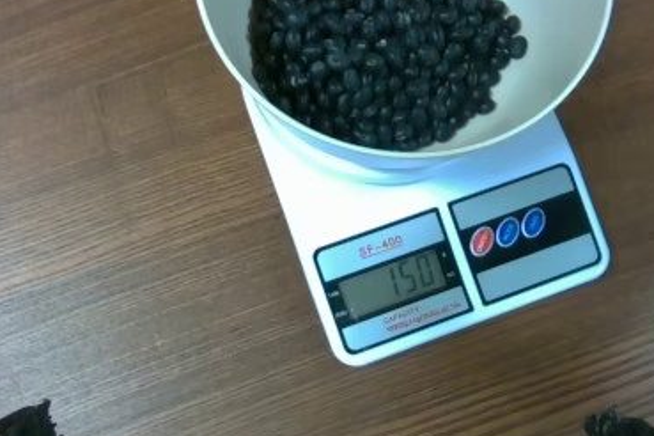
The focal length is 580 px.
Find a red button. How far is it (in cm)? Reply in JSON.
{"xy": [484, 236], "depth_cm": 29.3}
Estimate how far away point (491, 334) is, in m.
0.30
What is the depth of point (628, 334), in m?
0.31
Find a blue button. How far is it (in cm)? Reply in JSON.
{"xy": [536, 218], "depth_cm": 29.5}
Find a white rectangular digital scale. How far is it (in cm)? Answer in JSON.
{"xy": [436, 249], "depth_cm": 29.1}
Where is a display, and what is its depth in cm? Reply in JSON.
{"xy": [381, 289], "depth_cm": 28.8}
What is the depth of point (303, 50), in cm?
25.9
